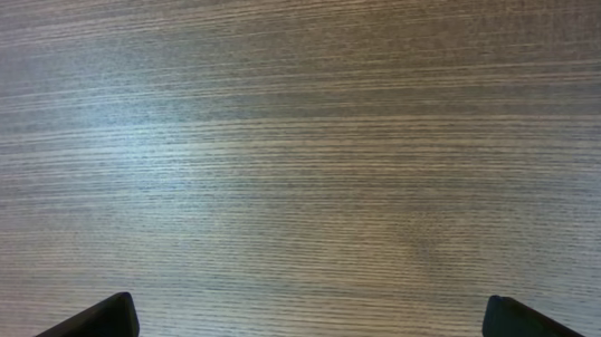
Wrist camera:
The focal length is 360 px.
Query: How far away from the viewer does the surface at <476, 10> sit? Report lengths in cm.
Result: 17.8 centimeters.
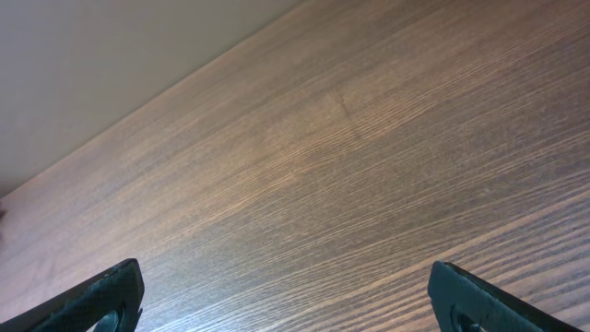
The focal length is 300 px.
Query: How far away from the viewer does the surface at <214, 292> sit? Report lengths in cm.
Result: 25.9 centimeters.
